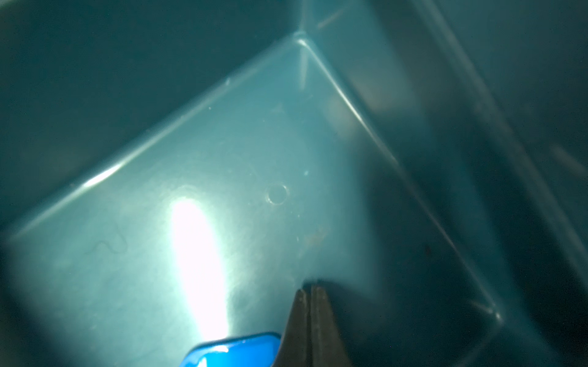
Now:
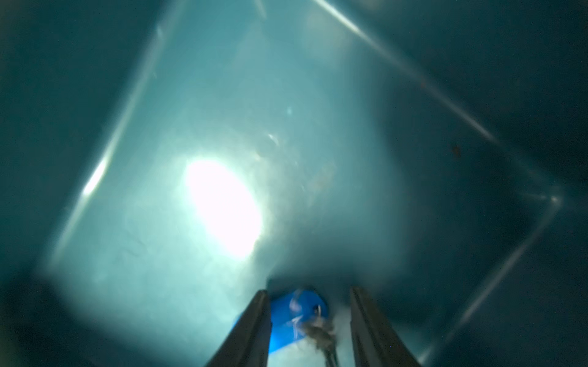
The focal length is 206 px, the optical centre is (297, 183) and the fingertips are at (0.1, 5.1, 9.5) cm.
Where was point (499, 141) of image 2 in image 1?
[460, 254]
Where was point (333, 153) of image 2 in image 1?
[330, 217]
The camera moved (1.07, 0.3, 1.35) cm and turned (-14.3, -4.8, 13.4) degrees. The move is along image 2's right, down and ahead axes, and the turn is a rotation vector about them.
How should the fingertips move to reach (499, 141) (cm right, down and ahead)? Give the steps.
Same point in image 1: (460, 254)
Lens distortion: small, but non-square pixels can throw off triangulation
Depth by eye ~ 10.2 cm
Right of the camera = (x - centre x) * depth / focal length = (499 - 297) * 10.2 / 206 = 10.0 cm
Down from the camera = (y - centre y) * depth / focal length = (141 - 183) * 10.2 / 206 = -2.1 cm
From the fingertips = (right, down, depth) - fingertips = (10.0, -2.1, 10.2) - (0.1, 5.1, 9.5) = (9.9, -7.2, 0.7) cm
Between the fingers? no
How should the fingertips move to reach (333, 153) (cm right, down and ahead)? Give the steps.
Same point in image 1: (330, 217)
Lens distortion: small
Without the rotation = (330, 217) rotated by (14.3, 4.8, -13.4) degrees = (349, 155)
Shift in x = 349 - 333 = 16 px
Pixels from centre = 349 - 297 = 52 px
Depth = (focal length * move right - pixels from centre * move ahead) / shift = (206 * 1.07 - 52 * 1.35) / 16 = (220.42 - 70.2) / 16 = 150.22 / 16 = 9.4 cm
Right of the camera = (x - centre x) * depth / focal length = (333 - 297) * 9.4 / 206 = 1.6 cm
Down from the camera = (y - centre y) * depth / focal length = (153 - 183) * 9.4 / 206 = -1.4 cm
From the fingertips = (right, down, depth) - fingertips = (1.6, -1.4, 9.4) - (0.1, 5.1, 9.5) = (1.5, -6.5, -0.1) cm
Between the fingers? no
